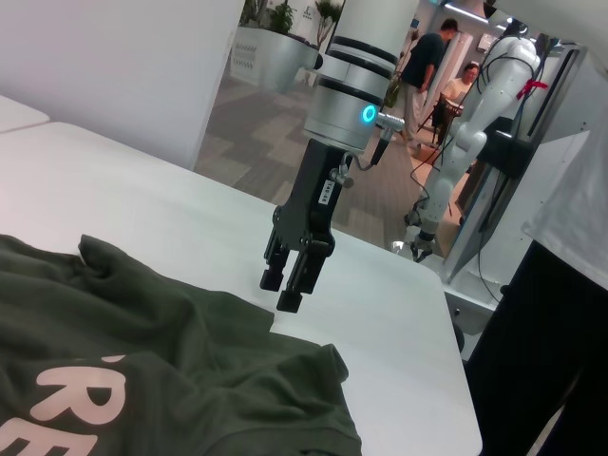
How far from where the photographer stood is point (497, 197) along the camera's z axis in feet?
6.803

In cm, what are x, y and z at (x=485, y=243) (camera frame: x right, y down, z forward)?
(67.5, 4.3, 208.6)

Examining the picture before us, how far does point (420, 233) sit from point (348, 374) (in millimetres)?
1686

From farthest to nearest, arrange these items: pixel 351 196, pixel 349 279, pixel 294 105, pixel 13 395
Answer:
pixel 294 105, pixel 351 196, pixel 349 279, pixel 13 395

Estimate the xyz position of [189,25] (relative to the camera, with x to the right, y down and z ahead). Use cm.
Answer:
(-15.0, -28.6, 80.7)

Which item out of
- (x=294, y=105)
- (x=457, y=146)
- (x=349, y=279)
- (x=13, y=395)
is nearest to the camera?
(x=13, y=395)

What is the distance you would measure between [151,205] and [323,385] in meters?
0.337

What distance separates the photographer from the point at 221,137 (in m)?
3.884

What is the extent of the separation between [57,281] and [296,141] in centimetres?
426.3

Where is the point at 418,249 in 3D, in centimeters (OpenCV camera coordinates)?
(44.0, 6.4, 211.4)

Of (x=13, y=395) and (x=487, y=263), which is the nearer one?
(x=13, y=395)

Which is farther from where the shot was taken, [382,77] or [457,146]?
[457,146]

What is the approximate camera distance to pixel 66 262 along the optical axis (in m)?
0.471

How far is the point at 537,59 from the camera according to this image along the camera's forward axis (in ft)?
6.033

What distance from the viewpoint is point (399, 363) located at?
0.538m

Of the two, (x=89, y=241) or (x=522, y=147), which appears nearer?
(x=89, y=241)

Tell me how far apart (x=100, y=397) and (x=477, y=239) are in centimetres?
197.2

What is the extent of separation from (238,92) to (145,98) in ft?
16.107

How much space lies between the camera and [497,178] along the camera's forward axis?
2102 millimetres

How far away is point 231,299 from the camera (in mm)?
515

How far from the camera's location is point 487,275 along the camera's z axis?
2.127 m

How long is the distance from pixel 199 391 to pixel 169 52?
58.5 centimetres

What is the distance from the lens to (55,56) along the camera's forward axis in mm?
842
